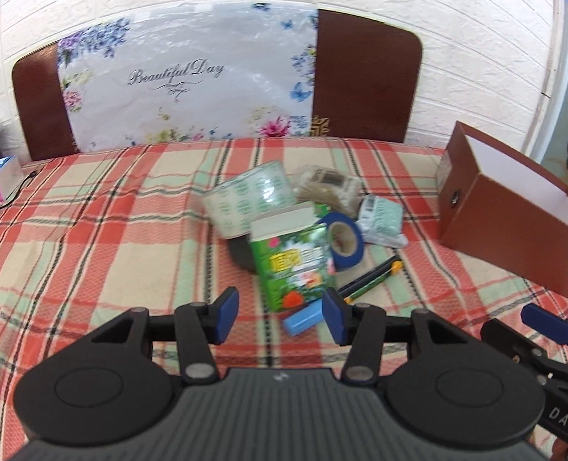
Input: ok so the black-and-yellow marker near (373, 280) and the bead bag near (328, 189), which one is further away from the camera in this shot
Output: The bead bag.
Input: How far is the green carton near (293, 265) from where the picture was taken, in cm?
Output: Around 20.4 centimeters.
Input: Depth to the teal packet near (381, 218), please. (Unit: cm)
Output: Around 27.2 centimeters.
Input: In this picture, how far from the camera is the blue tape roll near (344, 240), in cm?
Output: Around 25.0 centimeters.
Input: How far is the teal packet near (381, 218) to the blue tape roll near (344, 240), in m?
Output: Around 0.054 meters.
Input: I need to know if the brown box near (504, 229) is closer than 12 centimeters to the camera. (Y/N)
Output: N.
